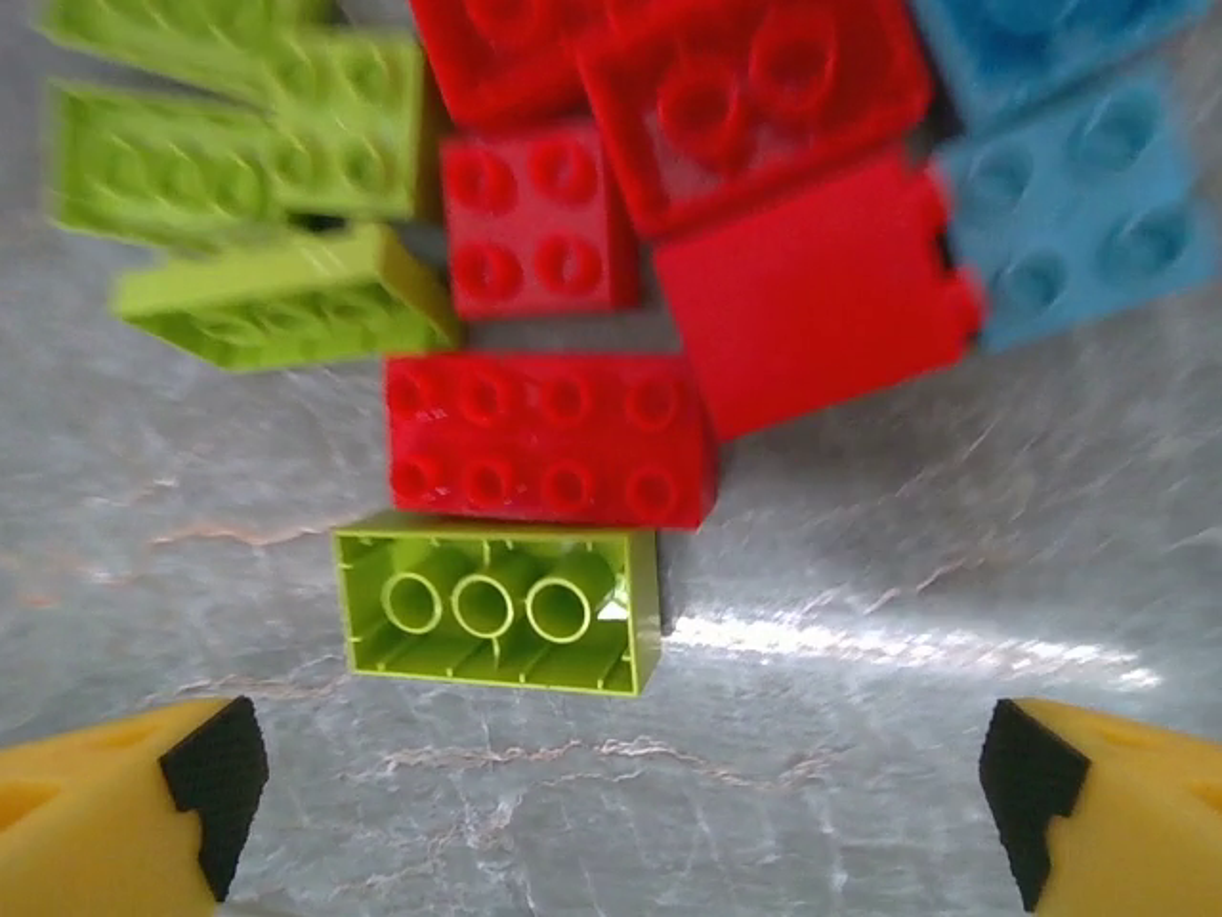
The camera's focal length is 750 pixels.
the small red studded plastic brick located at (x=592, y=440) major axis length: 6.4 centimeters
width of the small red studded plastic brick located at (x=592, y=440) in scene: 3.1 centimeters
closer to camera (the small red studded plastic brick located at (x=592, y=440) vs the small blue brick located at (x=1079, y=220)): the small blue brick
